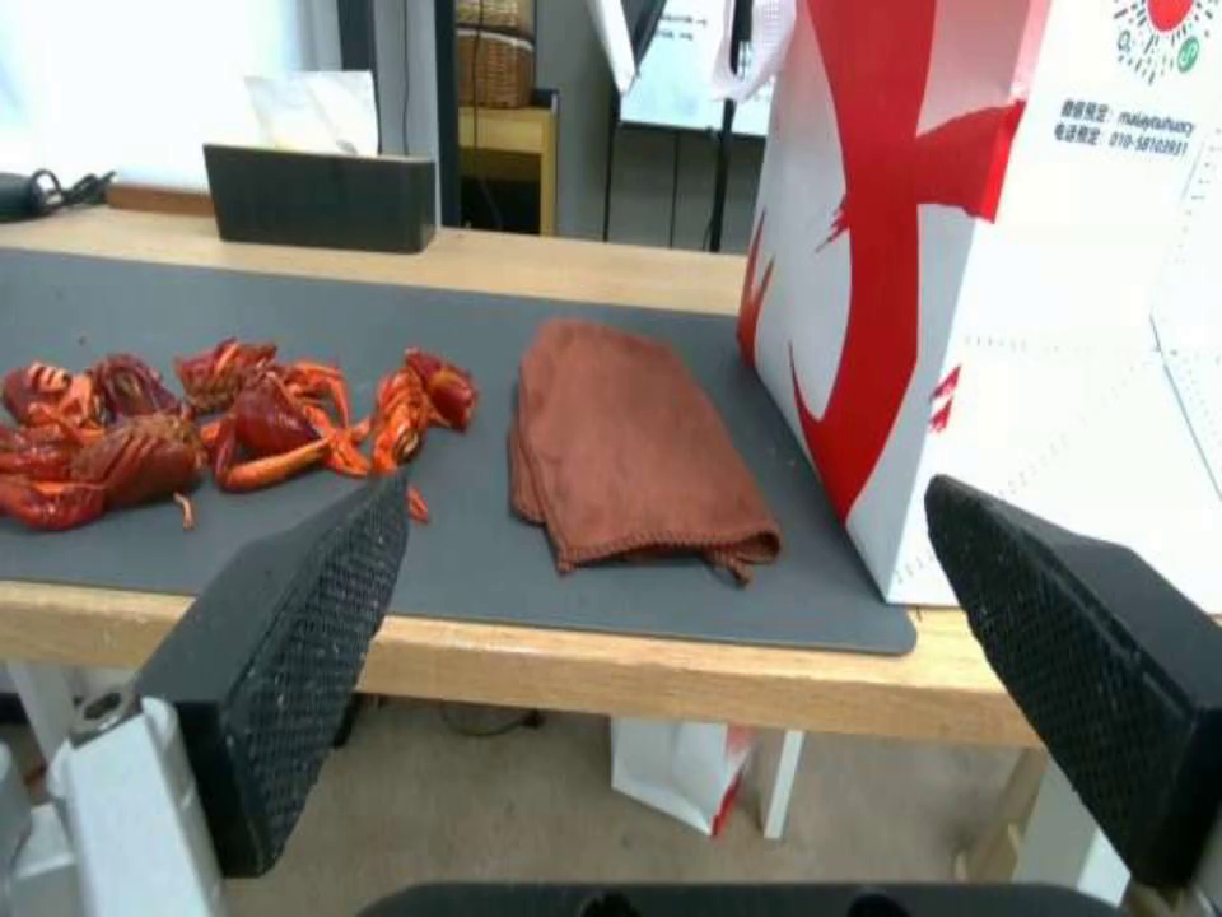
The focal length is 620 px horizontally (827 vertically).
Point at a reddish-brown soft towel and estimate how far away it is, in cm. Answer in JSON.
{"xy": [625, 462], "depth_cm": 33.4}
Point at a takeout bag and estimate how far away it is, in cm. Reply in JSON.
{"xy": [978, 182], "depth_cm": 22.8}
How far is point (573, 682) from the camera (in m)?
0.253
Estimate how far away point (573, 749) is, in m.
1.221
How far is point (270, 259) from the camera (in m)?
0.660
